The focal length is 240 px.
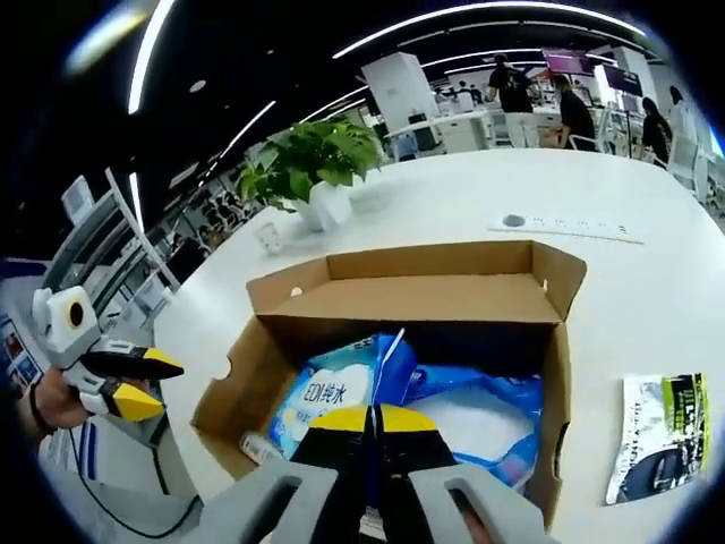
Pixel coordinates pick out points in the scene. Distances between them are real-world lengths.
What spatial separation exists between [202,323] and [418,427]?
684 mm

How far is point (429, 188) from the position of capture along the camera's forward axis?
592 mm

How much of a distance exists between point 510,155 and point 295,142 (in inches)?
26.45

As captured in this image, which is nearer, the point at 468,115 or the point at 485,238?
the point at 485,238

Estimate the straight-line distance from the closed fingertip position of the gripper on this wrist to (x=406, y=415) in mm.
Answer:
40

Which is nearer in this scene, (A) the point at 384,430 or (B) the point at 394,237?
(A) the point at 384,430

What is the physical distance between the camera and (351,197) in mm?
794

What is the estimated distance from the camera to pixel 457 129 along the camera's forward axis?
224.7cm

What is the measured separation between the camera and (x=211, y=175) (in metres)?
4.487

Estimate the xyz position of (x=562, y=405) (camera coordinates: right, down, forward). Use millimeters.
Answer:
(97, 57, 83)

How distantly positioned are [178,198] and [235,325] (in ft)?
20.564

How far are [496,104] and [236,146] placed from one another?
5.749m

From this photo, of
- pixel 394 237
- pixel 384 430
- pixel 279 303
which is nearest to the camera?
pixel 384 430

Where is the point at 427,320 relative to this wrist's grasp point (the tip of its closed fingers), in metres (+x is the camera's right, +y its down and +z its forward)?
(0.027, -0.036, 0.035)

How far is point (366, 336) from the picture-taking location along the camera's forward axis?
7.87 inches

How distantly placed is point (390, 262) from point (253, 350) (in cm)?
21.0

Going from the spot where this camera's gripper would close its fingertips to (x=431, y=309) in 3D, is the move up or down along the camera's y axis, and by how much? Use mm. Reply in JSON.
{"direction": "up", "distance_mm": 42}

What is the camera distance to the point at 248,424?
21.8 centimetres

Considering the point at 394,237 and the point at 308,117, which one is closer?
the point at 394,237

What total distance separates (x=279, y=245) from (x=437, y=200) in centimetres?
45.5

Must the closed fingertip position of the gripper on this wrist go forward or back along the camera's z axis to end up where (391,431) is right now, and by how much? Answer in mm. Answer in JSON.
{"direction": "back", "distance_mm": 52}

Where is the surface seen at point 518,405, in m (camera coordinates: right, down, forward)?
(0.094, 0.073, 0.122)

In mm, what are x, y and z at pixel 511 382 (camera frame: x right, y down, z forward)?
(93, 60, 133)

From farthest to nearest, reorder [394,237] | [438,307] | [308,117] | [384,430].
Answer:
[308,117] > [394,237] > [438,307] > [384,430]

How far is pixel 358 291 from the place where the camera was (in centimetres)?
27.7

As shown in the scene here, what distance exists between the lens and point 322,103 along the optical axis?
14.460 ft

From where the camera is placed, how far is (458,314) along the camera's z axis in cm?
16.2
